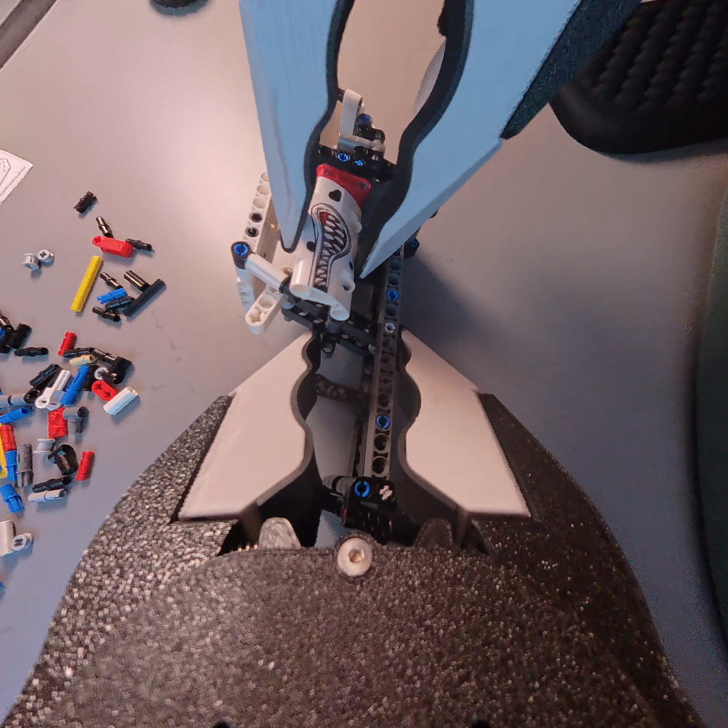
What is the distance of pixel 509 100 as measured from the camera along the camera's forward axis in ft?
0.27

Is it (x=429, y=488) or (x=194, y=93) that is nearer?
(x=429, y=488)

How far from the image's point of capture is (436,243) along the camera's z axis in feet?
0.68

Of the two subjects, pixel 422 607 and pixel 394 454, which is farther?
pixel 394 454

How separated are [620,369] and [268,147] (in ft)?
0.71

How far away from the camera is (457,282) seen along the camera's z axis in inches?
7.87

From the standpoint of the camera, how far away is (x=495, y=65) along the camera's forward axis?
7.6 cm

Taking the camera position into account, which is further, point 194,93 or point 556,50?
point 194,93

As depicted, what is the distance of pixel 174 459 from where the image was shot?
73mm

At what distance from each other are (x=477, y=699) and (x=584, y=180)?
0.955 ft

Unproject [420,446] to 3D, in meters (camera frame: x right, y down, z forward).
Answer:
(0.014, 0.021, 0.078)

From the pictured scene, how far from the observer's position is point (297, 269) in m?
0.11

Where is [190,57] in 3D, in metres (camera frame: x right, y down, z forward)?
(-0.145, -0.256, 0.255)

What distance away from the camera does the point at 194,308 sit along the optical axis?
19.6 centimetres

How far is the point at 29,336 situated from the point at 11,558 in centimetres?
12.6

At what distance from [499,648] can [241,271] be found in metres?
0.13

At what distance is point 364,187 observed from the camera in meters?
0.13

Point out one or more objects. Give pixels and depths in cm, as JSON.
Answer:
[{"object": "black chair", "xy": [650, 71], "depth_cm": 22.0}]
